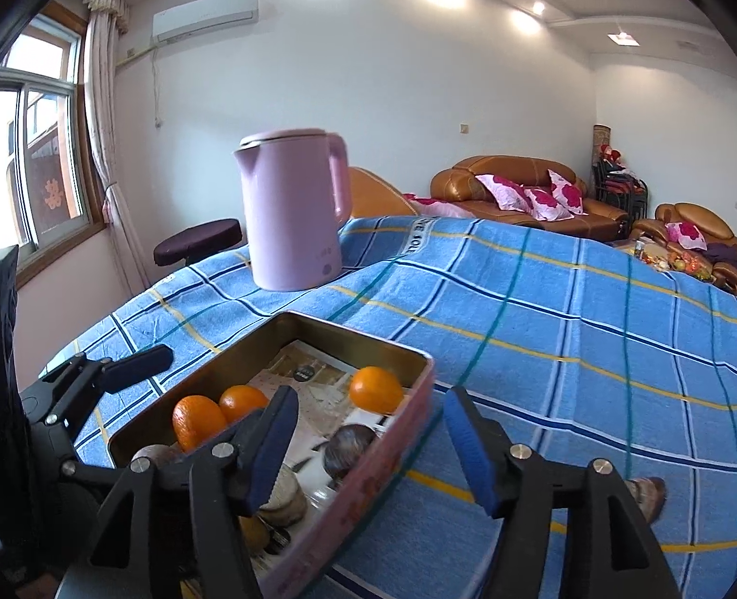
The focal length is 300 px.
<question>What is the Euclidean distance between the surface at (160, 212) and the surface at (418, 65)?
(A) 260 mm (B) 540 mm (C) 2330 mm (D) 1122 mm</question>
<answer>(C) 2330 mm</answer>
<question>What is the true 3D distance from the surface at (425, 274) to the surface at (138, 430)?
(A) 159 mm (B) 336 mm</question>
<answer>(B) 336 mm</answer>
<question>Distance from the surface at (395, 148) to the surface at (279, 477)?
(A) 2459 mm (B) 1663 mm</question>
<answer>(A) 2459 mm</answer>
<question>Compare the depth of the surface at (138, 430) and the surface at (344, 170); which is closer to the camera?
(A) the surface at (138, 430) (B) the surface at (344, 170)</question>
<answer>(A) the surface at (138, 430)</answer>
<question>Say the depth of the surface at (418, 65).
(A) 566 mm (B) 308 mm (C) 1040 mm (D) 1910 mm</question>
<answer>(D) 1910 mm</answer>
